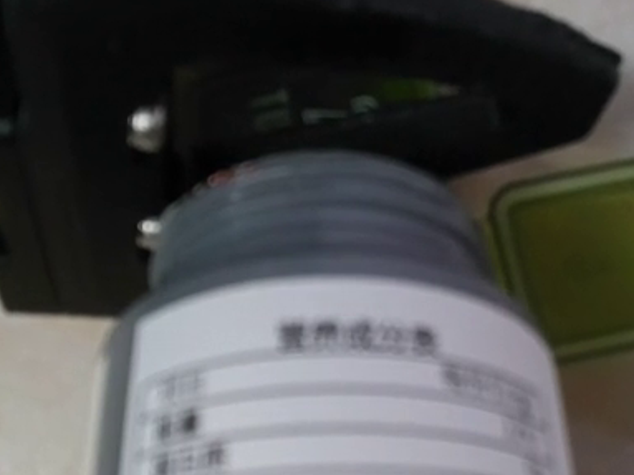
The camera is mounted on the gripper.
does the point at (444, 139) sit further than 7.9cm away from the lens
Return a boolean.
true
